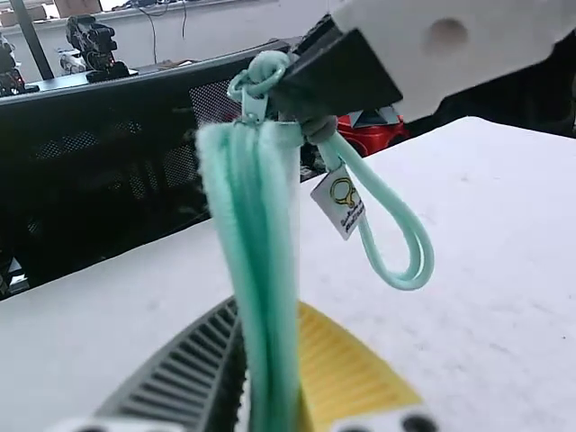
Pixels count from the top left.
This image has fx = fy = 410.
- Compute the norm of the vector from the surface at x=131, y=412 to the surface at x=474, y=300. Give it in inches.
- 12.6 inches.
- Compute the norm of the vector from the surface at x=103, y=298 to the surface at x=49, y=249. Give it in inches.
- 10.6 inches.
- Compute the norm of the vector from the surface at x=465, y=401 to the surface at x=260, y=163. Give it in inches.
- 9.6 inches.
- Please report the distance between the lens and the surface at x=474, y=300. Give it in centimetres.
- 33.7 centimetres.
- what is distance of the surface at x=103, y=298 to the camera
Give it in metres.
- 0.415 metres.
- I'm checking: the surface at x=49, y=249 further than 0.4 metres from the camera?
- Yes.
